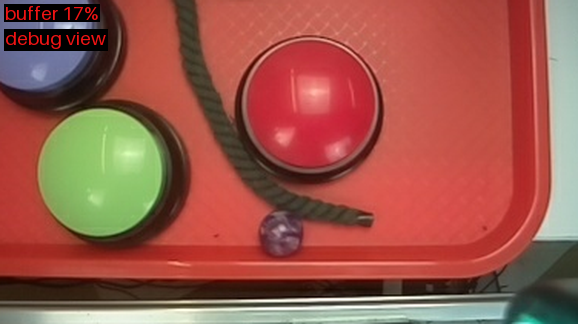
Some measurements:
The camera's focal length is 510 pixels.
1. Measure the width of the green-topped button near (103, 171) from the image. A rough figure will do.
Approx. 79 millimeters
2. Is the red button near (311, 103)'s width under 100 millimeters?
Yes
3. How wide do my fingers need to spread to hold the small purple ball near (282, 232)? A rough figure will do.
Approx. 23 millimeters
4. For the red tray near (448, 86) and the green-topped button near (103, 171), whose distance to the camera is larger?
The red tray
